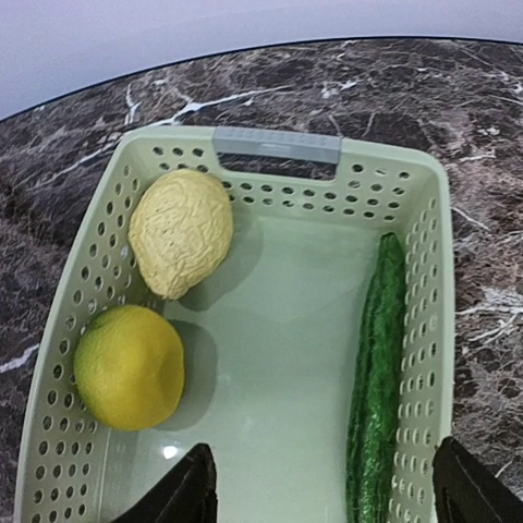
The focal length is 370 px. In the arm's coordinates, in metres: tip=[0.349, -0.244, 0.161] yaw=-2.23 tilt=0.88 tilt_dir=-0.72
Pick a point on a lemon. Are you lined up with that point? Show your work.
Lemon: at (129, 354)
Going straight down, the gripper lands at: (308, 446)
Error right in the picture ≈ -0.096 m
Error up in the picture ≈ 0.042 m
Picture right, in the arm's axes = (cos(yaw), sin(yaw)) = (cos(-2.23), sin(-2.23)) = (-0.612, -0.790)
Picture up, in the arm's axes = (-sin(yaw), cos(yaw)) = (0.790, -0.612)
Move = error right * picture right + error up * picture up = -0.096 * (-0.612, -0.790) + 0.042 * (0.790, -0.612) = (0.092, 0.050) m
Goal = tip + move = (0.349, -0.244) + (0.092, 0.050) = (0.441, -0.194) m
Distance to move = sqrt(0.092^2 + 0.050^2) = 0.105 m
Lined up (within 0.02 m)? 0.105 >= 0.02, so no
